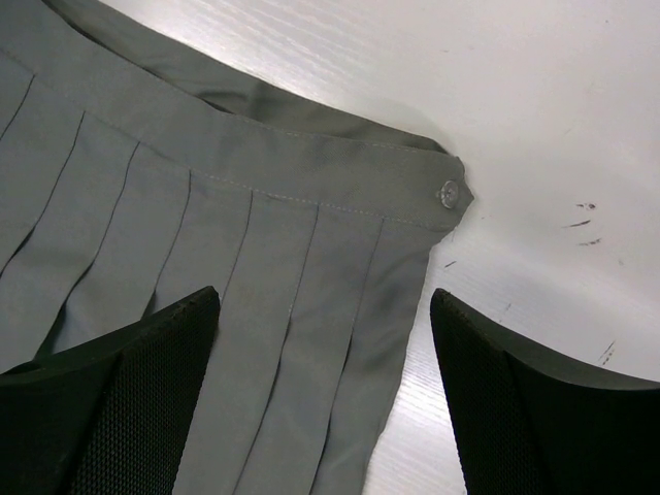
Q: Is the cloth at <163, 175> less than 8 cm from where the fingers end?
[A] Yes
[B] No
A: [B]
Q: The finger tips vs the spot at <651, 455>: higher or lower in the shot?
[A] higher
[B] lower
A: [A]
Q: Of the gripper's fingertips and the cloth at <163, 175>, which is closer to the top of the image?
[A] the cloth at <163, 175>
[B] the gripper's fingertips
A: [A]
